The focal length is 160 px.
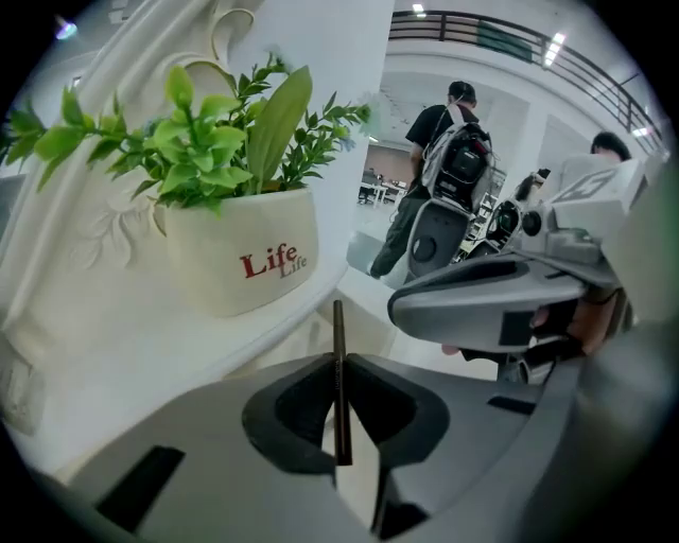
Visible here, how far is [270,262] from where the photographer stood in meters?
0.099

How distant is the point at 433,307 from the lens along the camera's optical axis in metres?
0.072

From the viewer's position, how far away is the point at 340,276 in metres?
0.173

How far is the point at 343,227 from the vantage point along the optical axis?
469mm

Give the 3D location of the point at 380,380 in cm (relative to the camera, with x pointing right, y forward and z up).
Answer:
(2.1, 6.9, -5.3)

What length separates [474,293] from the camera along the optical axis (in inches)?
2.56

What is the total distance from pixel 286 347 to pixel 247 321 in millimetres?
79

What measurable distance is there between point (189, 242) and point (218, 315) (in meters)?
0.058

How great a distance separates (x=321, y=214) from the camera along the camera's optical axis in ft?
1.165

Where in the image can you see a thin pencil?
(337, 323)

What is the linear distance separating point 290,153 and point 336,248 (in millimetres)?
393

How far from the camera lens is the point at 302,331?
18.8 cm

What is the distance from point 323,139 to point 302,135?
0.015m

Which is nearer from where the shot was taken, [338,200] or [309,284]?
[309,284]

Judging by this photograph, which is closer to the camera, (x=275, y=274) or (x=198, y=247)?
(x=198, y=247)

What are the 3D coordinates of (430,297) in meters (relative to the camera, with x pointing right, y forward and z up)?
(0.049, 0.077, -0.013)

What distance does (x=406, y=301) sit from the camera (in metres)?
0.084

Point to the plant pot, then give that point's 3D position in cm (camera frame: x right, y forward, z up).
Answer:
(249,256), at (-5.2, 8.7, 1.0)

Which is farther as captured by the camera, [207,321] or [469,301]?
[207,321]
